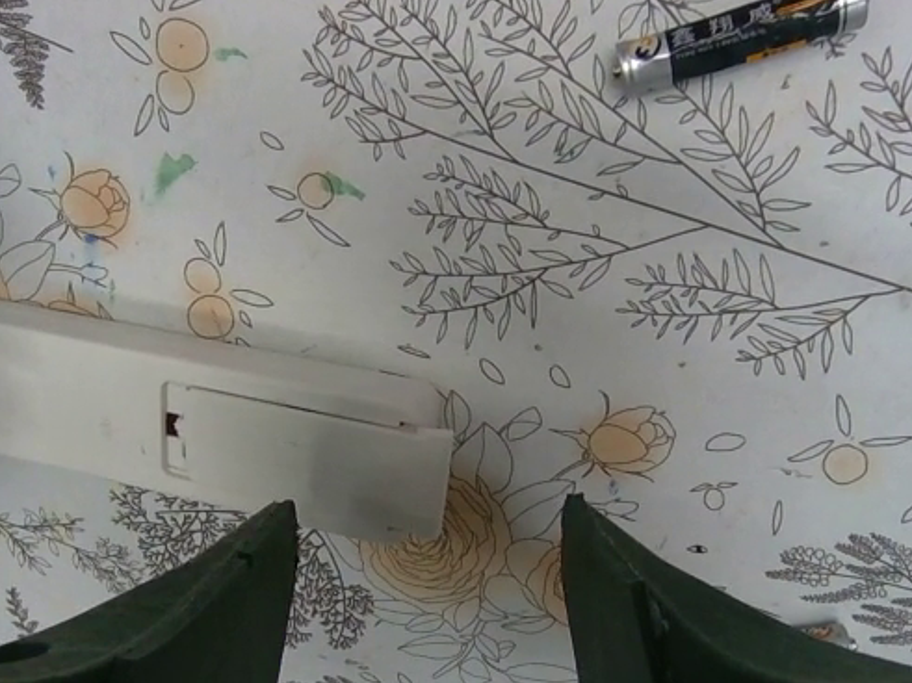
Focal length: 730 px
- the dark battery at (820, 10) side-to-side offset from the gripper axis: right 7 centimeters
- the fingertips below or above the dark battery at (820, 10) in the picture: below
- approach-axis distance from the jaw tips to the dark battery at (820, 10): 5 centimeters
